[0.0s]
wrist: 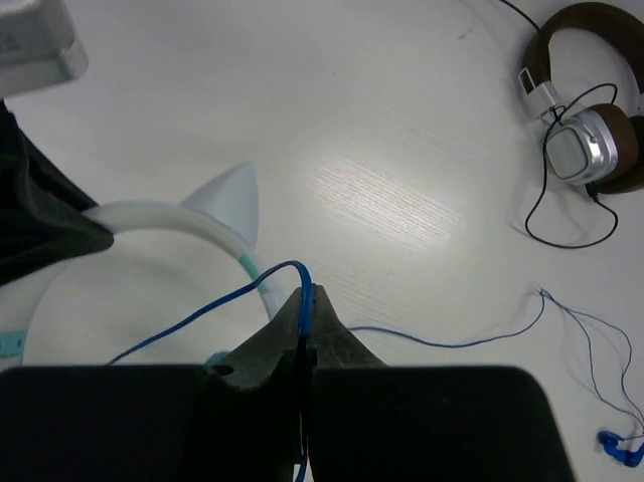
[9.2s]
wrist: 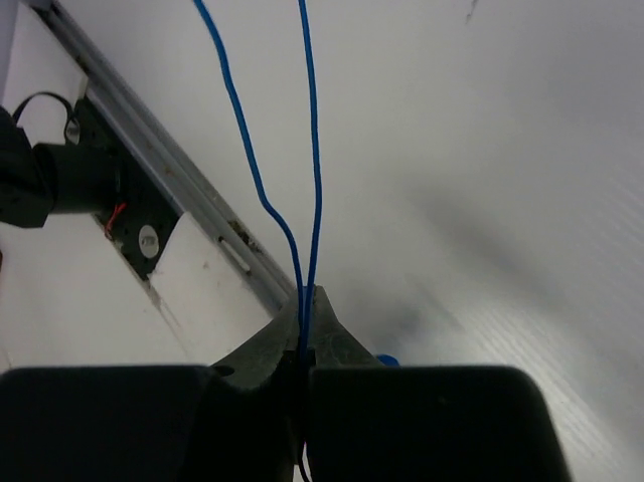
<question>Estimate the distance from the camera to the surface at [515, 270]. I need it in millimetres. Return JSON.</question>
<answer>{"estimate_mm": 186}</answer>
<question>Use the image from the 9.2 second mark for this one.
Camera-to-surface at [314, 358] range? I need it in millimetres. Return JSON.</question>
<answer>{"estimate_mm": 82}</answer>
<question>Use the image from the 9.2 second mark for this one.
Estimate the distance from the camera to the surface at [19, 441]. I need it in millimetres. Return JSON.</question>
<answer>{"estimate_mm": 30}</answer>
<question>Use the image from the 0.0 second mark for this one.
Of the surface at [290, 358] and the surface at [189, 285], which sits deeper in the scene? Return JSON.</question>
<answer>{"estimate": "surface at [189, 285]"}</answer>
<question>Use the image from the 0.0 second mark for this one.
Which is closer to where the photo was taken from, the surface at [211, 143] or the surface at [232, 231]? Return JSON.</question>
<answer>{"estimate": "surface at [232, 231]"}</answer>
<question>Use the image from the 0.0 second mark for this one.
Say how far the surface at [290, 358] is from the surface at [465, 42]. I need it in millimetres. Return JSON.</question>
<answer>{"estimate_mm": 444}</answer>
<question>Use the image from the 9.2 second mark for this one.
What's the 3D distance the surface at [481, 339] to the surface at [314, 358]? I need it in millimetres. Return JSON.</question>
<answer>{"estimate_mm": 143}</answer>
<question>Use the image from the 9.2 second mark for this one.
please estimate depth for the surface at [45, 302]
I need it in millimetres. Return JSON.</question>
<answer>{"estimate_mm": 546}</answer>
